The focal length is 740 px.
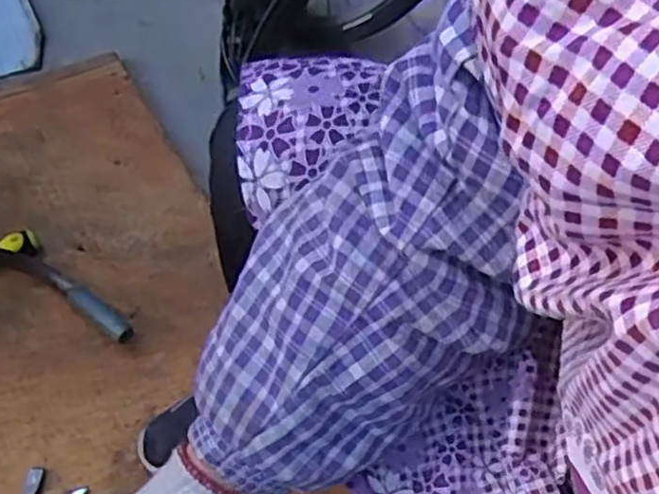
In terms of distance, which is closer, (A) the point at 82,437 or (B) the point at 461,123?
(B) the point at 461,123

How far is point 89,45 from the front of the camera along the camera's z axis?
3.814 feet

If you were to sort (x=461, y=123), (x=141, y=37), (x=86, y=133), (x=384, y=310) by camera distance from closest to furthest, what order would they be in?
(x=461, y=123)
(x=384, y=310)
(x=86, y=133)
(x=141, y=37)

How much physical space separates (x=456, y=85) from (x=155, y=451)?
1.962 feet

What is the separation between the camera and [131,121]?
1058 mm

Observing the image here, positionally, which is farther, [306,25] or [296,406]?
[306,25]

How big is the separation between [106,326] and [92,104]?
1.249 ft

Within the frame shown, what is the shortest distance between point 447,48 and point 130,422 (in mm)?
650

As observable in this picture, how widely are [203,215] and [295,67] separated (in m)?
0.572

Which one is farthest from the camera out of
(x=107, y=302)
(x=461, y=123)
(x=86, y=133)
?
(x=86, y=133)

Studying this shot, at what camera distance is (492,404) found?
44.5cm

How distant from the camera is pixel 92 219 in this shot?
38.12 inches

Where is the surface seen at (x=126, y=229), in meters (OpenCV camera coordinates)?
(-0.263, -0.021, 0.962)

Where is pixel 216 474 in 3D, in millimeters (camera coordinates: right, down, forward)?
(-62, 126, 397)

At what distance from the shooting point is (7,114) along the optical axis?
1.062 m

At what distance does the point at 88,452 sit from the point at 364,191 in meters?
0.582

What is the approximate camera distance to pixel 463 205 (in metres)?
0.339

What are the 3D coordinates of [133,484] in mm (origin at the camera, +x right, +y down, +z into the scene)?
(-214, 260, 781)

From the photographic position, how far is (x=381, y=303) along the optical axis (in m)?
0.339

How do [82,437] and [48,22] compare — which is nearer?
[82,437]

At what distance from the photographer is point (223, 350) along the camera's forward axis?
38.2 centimetres

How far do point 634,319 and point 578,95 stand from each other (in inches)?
2.00

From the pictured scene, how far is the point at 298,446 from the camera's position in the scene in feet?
1.228
